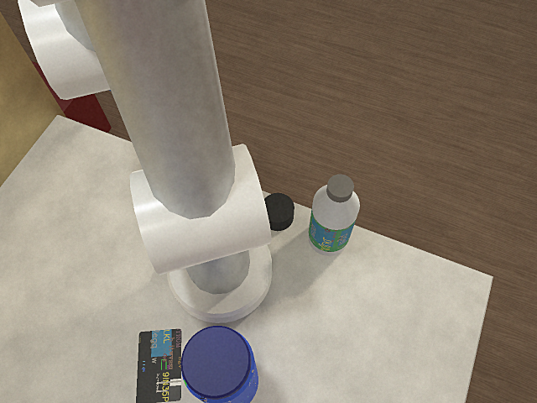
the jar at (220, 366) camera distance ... 44.6 cm
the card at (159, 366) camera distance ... 58.9 cm
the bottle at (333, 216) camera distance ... 55.9 cm
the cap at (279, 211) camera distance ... 65.5 cm
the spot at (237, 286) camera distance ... 59.7 cm
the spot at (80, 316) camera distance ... 62.1 cm
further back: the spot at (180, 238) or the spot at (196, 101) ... The spot at (180, 238)
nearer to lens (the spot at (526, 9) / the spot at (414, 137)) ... The spot at (414, 137)
